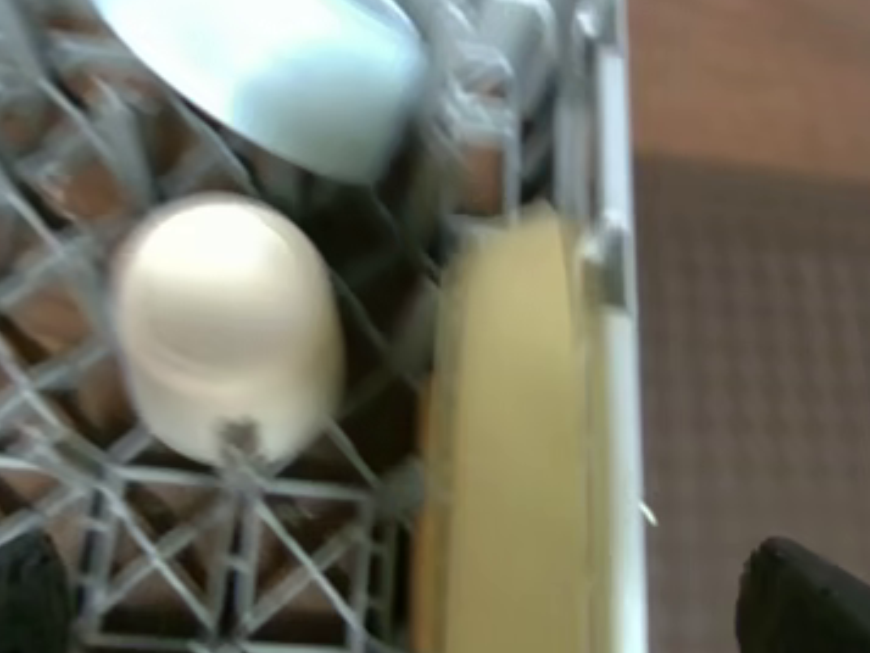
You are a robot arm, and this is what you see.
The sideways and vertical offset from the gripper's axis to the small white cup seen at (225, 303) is 4.5 cm left and 2.0 cm down.
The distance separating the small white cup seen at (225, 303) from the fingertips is 12.8 cm.
